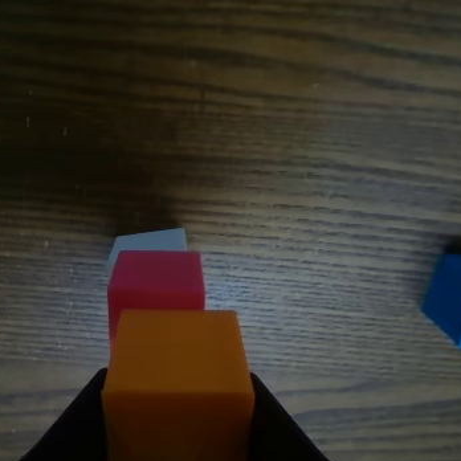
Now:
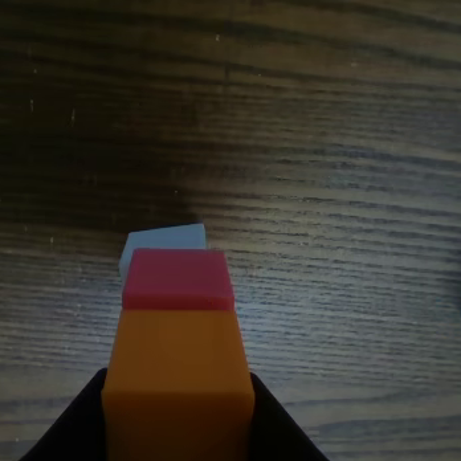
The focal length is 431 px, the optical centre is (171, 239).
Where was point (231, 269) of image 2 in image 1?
[209, 269]
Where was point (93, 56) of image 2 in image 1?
[83, 78]
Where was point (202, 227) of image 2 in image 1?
[182, 231]
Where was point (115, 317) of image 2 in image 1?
[104, 314]
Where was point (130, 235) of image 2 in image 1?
[117, 238]
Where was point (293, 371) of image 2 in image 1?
[269, 363]
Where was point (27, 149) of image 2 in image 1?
[23, 161]
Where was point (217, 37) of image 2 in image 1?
[194, 62]
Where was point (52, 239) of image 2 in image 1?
[46, 242]
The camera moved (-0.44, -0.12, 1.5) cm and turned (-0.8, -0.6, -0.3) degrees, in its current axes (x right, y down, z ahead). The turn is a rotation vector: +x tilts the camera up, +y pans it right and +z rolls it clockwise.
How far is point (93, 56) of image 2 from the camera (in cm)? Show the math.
In image 1: (83, 78)
Lens distortion: small
Corrected for the turn = (83, 78) rotated by (0.8, 0.6, 0.3) degrees = (88, 71)
Parallax in y = 71 - 56 = 15 px
Pixels from centre = 71 - 239 = -168 px
Depth = (focal length × move down - pixels from centre × move ahead) / parallax = (431 × (-0.12) - (-168) × 1.5) / 15 = (-51.72 - (-252)) / 15 = 200.28 / 15 = 13.4 cm
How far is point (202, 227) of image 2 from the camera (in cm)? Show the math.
In image 1: (182, 231)
Lens distortion: small
Corrected for the turn = (182, 231) rotated by (0.8, 0.6, 0.3) degrees = (187, 225)
Parallax in x = 187 - 202 = -15 px
Pixels from centre = 187 - 171 = 16 px
Depth = (focal length × move right - pixels from centre × move ahead) / parallax = (431 × (-0.44) - 16 × 1.5) / (-15) = (-189.64 - 24) / (-15) = -213.64 / (-15) = 14.2 cm
